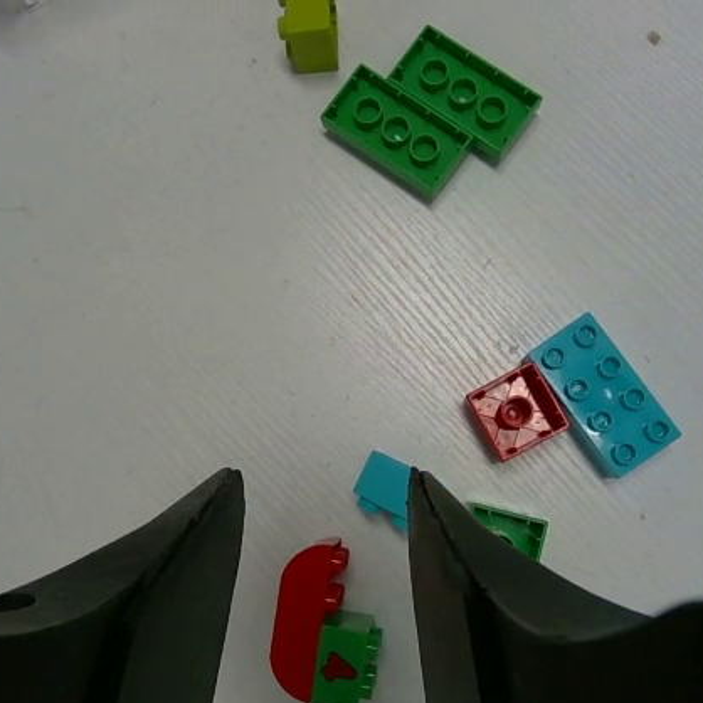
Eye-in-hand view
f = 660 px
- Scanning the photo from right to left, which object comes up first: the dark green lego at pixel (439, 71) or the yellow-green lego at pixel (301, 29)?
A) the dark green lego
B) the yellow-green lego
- A
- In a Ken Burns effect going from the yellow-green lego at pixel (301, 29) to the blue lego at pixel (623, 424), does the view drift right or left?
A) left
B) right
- B
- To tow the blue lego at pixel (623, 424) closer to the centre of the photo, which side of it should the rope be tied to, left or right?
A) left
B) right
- A
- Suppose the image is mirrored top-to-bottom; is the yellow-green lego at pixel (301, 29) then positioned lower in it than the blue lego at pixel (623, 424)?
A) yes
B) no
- A
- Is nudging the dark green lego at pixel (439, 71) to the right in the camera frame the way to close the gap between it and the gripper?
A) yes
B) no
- B
